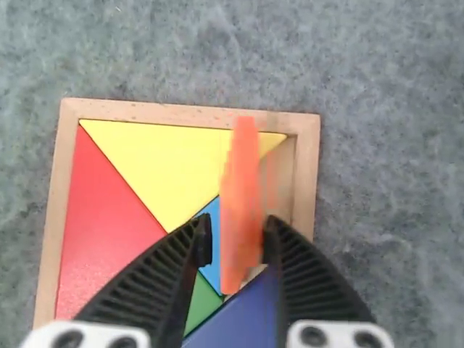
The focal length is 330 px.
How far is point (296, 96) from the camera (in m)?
0.158
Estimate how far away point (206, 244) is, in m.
0.117
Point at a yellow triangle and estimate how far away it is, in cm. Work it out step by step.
Position in the image: (171, 164)
Opposite edges: (149, 209), (156, 125)
Size in the image = sqrt((156 - 149)^2 + (209 - 125)^2) = 84 px
True size: about 3.9 cm
Distance = focal length * true size / size in the image = 330 * 3.9 / 84 = 15.3 cm
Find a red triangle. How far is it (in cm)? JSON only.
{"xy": [110, 228], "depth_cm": 14.7}
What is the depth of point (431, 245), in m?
0.147
